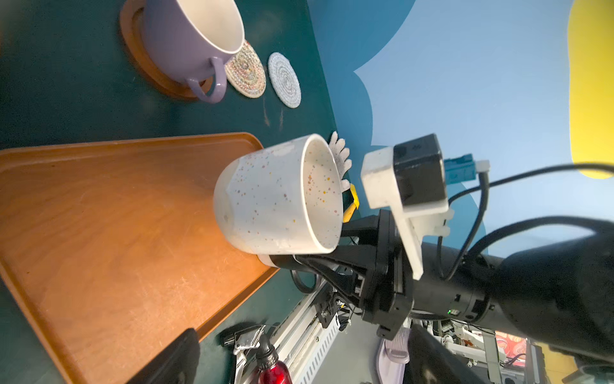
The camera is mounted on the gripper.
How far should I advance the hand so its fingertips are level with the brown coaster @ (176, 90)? 9.7 inches ahead.
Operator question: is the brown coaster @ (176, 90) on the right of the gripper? no
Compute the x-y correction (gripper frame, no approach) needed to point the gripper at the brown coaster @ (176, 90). It's 6.2 inches to the left and 3.7 inches up.
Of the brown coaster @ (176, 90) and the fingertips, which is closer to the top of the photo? The brown coaster @ (176, 90) is closer to the top edge than the fingertips.
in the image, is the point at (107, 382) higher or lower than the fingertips The point at (107, 382) is lower in the image.
